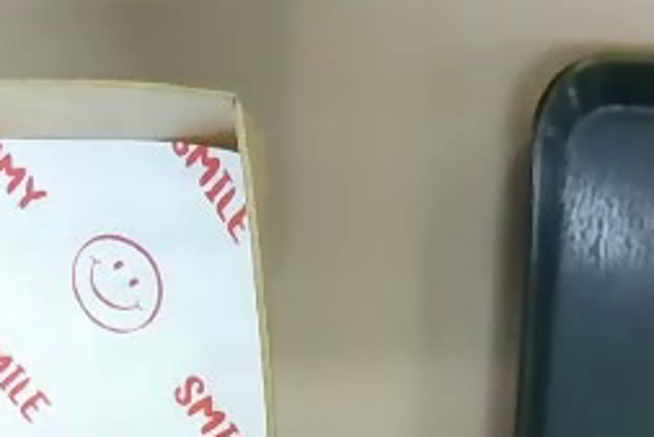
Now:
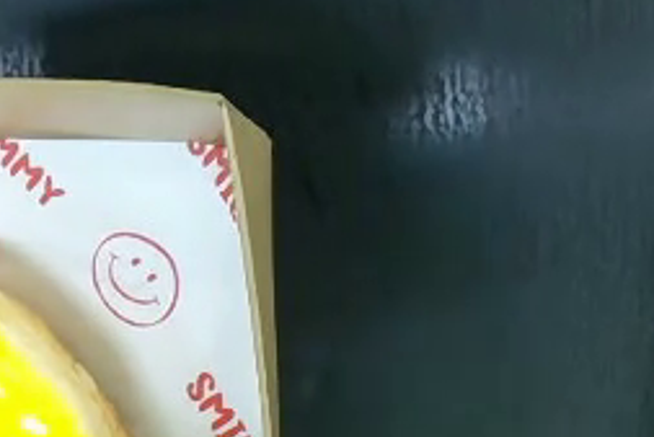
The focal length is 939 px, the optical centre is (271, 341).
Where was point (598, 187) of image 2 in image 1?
out of view
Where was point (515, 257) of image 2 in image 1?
out of view
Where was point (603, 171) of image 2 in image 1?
out of view
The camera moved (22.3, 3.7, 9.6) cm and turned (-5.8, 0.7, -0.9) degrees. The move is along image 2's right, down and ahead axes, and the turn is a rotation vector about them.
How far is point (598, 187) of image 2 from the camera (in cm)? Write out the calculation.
Same point in image 1: out of view, so can't triangulate
Estimated depth ≈ 27.6 cm
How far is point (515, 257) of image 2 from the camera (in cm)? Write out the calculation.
Same point in image 1: out of view, so can't triangulate
Estimated depth ≈ 28.6 cm
